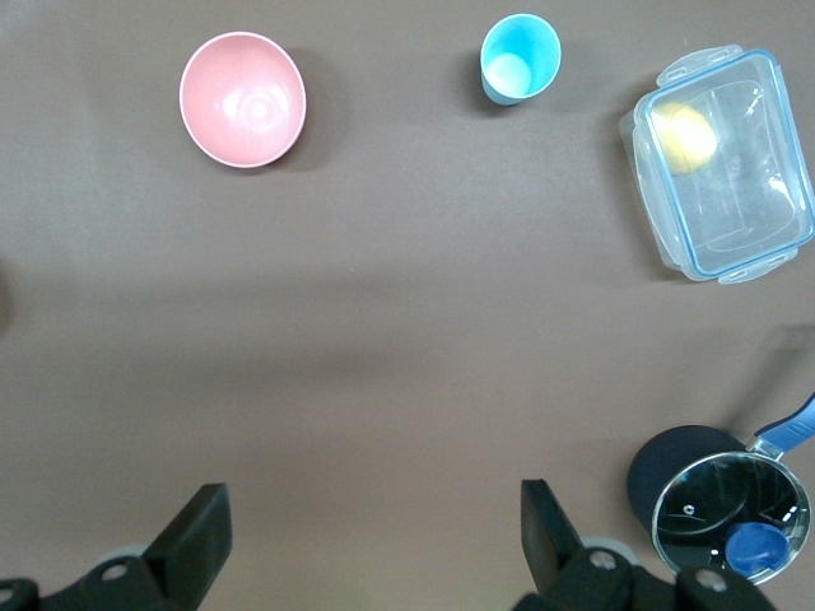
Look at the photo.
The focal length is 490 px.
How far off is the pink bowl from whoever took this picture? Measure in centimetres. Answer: 55.9 centimetres
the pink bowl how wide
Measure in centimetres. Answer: 13.6 centimetres
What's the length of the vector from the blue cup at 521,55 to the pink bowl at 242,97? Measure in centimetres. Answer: 31.7 centimetres
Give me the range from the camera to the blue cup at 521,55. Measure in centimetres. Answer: 54.0 centimetres
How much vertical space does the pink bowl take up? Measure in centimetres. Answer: 3.2 centimetres
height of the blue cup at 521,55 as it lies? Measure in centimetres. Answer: 5.3 centimetres
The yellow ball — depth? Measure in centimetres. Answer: 51.1 centimetres
